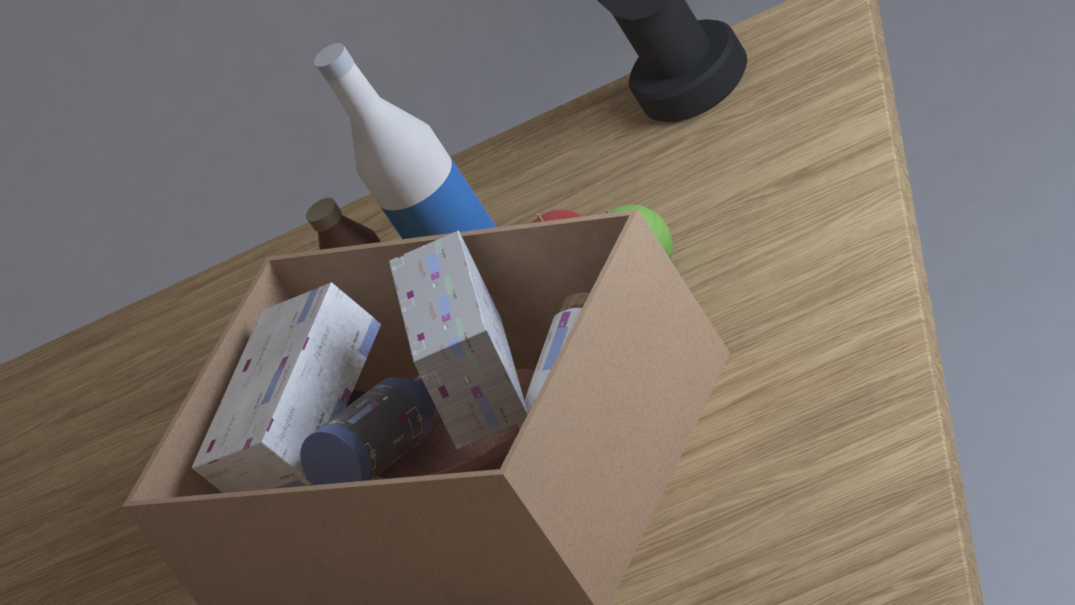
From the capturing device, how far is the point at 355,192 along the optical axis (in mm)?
5760

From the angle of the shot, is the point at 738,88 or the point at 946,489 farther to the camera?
the point at 738,88

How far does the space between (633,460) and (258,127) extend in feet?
8.227

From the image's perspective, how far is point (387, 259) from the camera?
3780 millimetres

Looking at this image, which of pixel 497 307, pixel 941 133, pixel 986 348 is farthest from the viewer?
pixel 941 133

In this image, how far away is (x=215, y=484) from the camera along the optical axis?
370.9cm

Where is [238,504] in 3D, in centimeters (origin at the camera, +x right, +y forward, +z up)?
(-24.6, 360.1, -16.6)

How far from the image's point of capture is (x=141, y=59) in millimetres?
6329

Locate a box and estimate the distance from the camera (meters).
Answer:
[458, 340], 3.535 meters

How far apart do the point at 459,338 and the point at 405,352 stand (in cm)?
33.5

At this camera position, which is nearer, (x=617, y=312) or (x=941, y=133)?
(x=617, y=312)

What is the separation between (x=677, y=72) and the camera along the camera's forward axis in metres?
3.997

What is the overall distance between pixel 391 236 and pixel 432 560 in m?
0.620

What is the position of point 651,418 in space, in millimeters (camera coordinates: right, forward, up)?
(94, 3603, -96)

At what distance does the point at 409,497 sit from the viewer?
3504 mm

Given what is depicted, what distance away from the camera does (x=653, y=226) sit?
380.8cm

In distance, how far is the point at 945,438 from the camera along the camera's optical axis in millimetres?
3483

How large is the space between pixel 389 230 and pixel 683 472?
0.604m
